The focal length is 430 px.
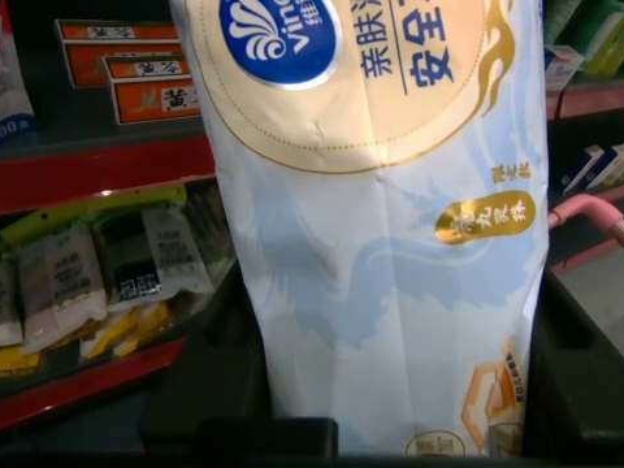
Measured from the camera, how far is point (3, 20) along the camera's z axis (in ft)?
0.936

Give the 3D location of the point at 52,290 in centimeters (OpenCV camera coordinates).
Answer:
(-37.6, 8.2, 64.1)

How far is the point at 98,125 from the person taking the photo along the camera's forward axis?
1.195 ft

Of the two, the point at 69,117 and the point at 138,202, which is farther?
the point at 138,202

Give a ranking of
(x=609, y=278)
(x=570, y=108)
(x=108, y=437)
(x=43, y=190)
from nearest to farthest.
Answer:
1. (x=43, y=190)
2. (x=570, y=108)
3. (x=108, y=437)
4. (x=609, y=278)

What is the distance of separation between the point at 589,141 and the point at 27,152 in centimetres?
118.5

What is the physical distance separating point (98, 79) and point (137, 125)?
0.064m

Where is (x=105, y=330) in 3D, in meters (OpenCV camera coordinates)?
(-0.302, 0.142, 0.642)

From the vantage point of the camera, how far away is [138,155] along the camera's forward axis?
1.197 ft

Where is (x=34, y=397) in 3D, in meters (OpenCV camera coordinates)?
(-0.392, 0.231, 0.627)

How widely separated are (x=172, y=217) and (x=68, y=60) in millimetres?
344

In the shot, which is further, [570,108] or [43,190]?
[570,108]

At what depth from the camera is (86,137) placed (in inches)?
13.88

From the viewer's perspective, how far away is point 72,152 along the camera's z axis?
13.56 inches

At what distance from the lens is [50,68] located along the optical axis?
40.0 cm

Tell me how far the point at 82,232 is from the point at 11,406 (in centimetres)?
25.6

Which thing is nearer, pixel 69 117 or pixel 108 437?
pixel 69 117

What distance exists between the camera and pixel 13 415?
62.2 centimetres

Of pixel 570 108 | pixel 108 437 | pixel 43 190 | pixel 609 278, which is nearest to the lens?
pixel 43 190

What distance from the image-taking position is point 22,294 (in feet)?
2.166

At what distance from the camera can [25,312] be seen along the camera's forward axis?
2.116 feet

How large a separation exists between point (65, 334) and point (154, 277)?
0.468 ft

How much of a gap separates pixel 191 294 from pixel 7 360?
0.852 ft
